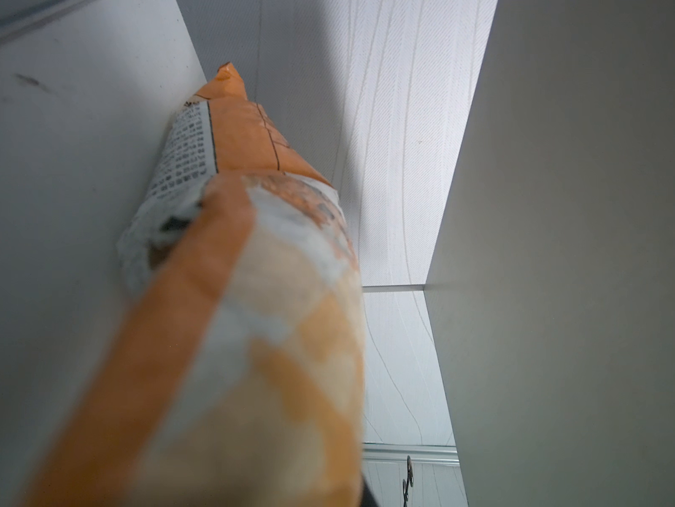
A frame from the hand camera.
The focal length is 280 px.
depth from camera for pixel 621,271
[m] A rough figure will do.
0.08
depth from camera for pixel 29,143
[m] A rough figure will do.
0.06
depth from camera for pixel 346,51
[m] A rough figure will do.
0.29
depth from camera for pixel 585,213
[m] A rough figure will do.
0.09
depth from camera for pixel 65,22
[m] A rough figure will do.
0.07
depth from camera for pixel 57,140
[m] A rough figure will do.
0.07
